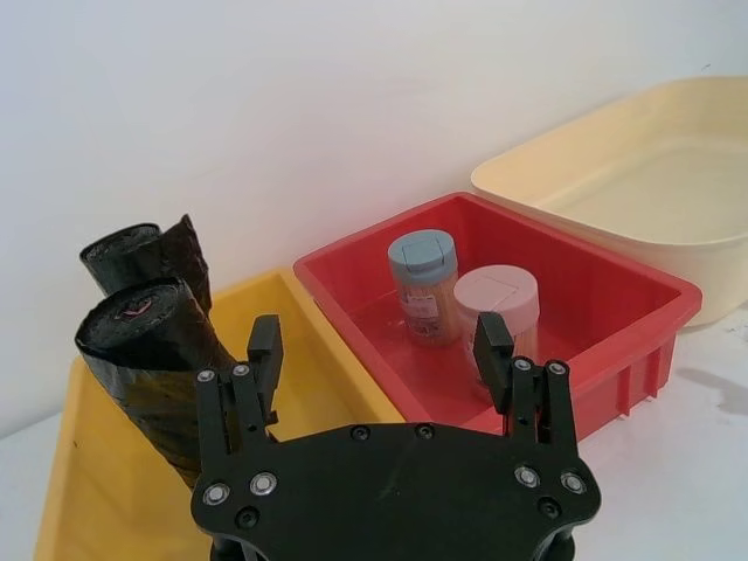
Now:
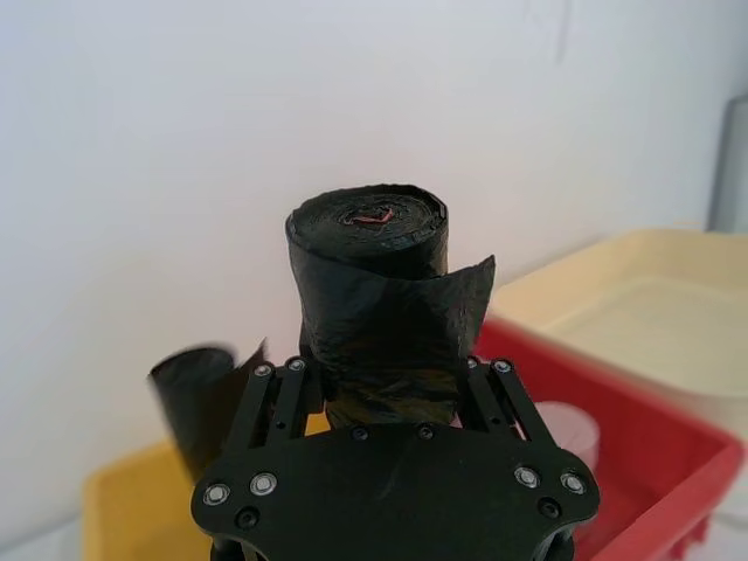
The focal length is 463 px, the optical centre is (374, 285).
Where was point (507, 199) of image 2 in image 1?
[499, 60]
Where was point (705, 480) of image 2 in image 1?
[647, 327]
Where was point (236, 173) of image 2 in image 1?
[177, 55]
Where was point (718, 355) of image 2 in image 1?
[735, 213]
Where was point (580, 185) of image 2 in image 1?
[593, 36]
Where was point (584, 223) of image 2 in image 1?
[601, 83]
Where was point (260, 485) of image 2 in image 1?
on the gripper
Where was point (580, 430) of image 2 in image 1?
[522, 286]
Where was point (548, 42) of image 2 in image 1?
out of view
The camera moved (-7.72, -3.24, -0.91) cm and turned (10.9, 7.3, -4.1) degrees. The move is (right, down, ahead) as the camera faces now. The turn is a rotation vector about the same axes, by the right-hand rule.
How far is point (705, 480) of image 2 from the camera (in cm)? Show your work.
Same point in image 1: (647, 327)
Lens distortion: small
Corrected for the turn = (647, 327) rotated by (-10.9, -7.3, 4.1) degrees = (575, 430)
Disparity in x = 575 - 705 = -130 px
Pixels from centre = 575 - 374 = 201 px
Depth = (focal length * move right - pixels from centre * move ahead) / disparity = (463 * (-7.72) - 201 * (-0.91)) / (-130) = (-3574.36 - (-182.91)) / (-130) = -3391.45 / (-130) = 26.1 cm
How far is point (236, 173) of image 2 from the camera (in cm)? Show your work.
Same point in image 1: (177, 55)
Lens distortion: small
Corrected for the turn = (177, 55) rotated by (-10.9, -7.3, 4.1) degrees = (136, 131)
Disparity in x = 136 - 236 = -100 px
Pixels from centre = 136 - 374 = -238 px
Depth = (focal length * move right - pixels from centre * move ahead) / disparity = (463 * (-7.72) - (-238) * (-0.91)) / (-100) = (-3574.36 - 216.58) / (-100) = -3790.94 / (-100) = 37.9 cm
